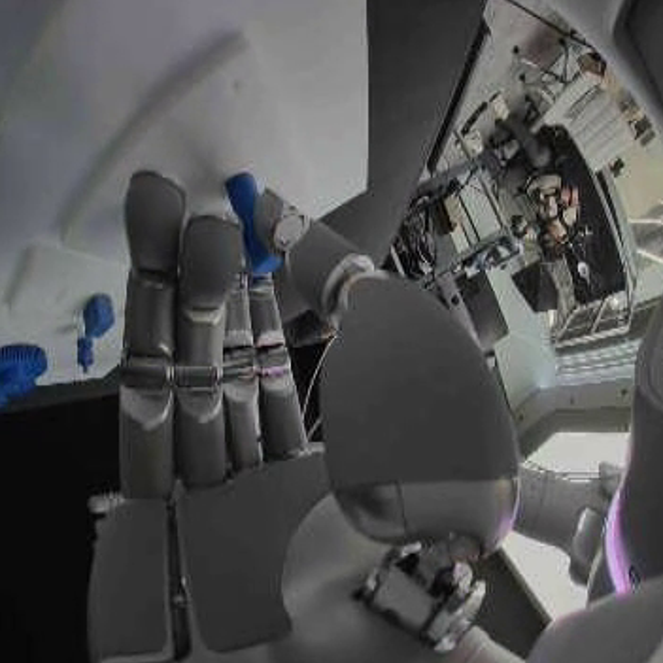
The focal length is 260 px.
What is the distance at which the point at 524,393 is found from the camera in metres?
3.17

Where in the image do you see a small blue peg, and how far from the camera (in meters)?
(246, 214), 0.122 meters

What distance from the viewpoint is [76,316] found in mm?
134

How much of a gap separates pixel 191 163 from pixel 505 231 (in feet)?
4.62

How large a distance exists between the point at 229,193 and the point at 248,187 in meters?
0.01

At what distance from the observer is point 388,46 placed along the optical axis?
0.09 metres

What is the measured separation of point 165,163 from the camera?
89 mm

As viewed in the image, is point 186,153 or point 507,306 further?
point 507,306

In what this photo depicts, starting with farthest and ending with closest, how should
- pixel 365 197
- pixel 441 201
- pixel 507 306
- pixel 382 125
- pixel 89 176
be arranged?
pixel 507 306, pixel 441 201, pixel 365 197, pixel 382 125, pixel 89 176

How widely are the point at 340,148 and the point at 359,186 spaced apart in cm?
6.4

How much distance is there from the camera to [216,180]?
119 millimetres

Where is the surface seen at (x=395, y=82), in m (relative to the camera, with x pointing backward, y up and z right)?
(-0.117, 0.113, 0.040)

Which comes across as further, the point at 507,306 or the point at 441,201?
the point at 507,306

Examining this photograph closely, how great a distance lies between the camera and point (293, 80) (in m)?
0.09

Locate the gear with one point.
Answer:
(14, 367)

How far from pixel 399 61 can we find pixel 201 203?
129mm

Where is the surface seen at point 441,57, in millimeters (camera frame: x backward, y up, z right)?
(-108, 125, 68)

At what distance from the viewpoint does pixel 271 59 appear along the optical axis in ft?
0.25

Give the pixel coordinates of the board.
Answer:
(85, 67)

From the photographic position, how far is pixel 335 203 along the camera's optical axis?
221 millimetres
